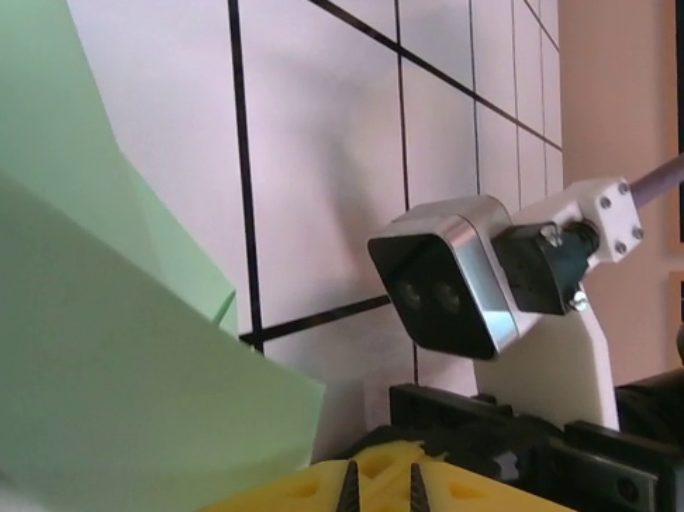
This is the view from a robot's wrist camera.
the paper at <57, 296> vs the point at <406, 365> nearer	paper at <57, 296>
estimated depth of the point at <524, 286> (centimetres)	14.2
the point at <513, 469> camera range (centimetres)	13.5
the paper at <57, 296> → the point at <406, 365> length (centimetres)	15.3
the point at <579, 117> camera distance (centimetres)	60.7
